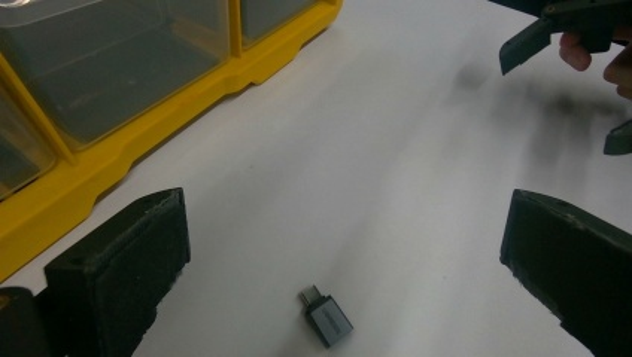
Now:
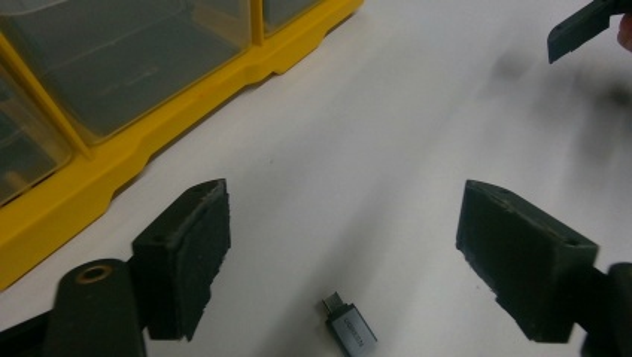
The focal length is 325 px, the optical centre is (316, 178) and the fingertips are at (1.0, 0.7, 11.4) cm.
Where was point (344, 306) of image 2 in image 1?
[321, 298]
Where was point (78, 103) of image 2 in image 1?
[63, 110]
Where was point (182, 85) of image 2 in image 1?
[163, 94]
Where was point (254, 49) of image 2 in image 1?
[232, 61]
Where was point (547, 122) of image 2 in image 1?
[504, 128]
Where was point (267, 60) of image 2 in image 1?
[246, 71]
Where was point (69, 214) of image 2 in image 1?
[52, 219]
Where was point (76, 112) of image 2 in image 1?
[61, 119]
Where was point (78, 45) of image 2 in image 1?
[64, 55]
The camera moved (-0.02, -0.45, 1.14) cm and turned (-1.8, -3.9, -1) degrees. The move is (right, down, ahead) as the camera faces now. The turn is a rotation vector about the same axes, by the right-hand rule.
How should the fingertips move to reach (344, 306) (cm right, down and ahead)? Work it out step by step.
Match in image 1: (321, 298)
Lens distortion: small
Corrected for the turn = (321, 298) rotated by (1.8, 3.9, 1) degrees = (341, 287)
Disparity in y = 287 − 306 = -19 px
Pixels from centre = 287 − 178 = 109 px
Depth = (focal length × move down − pixels from centre × move ahead) ÷ disparity = (325 × (-0.45) − 109 × 1.14) ÷ (-19) = (-146.25 − 124.26) ÷ (-19) = -270.51 ÷ (-19) = 14.2 cm
Right of the camera = (x − centre x) × depth ÷ focal length = (344 − 316) × 14.2 ÷ 325 = 1.2 cm
Down from the camera = (y − centre y) × depth ÷ focal length = (306 − 178) × 14.2 ÷ 325 = 5.6 cm
From the fingertips = (right, down, depth) − fingertips = (1.2, 5.6, 14.2) − (1.0, 0.7, 11.4) = (0.2, 4.9, 2.8) cm
Would the fingertips close on that exact spot? no
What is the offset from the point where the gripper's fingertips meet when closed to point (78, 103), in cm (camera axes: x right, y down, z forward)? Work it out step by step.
Match in image 1: (63, 110)
Lens distortion: small
Corrected for the turn = (63, 110) rotated by (1.8, 3.9, 1) degrees = (96, 99)
Disparity in x = 96 − 78 = 18 px
Pixels from centre = 96 − 316 = -220 px
Depth = (focal length × move right − pixels from centre × move ahead) ÷ disparity = (325 × (-0.02) − (-220) × 1.14) ÷ 18 = (-6.5 − (-250.8)) ÷ 18 = 244.3 ÷ 18 = 13.6 cm
Right of the camera ≈ -10.1 cm
Down from the camera ≈ -3.2 cm
From the fingertips = (right, down, depth) − fingertips = (-10.1, -3.2, 13.6) − (1.0, 0.7, 11.4) = (-11.1, -3.9, 2.2) cm
Would the fingertips close on that exact spot? no
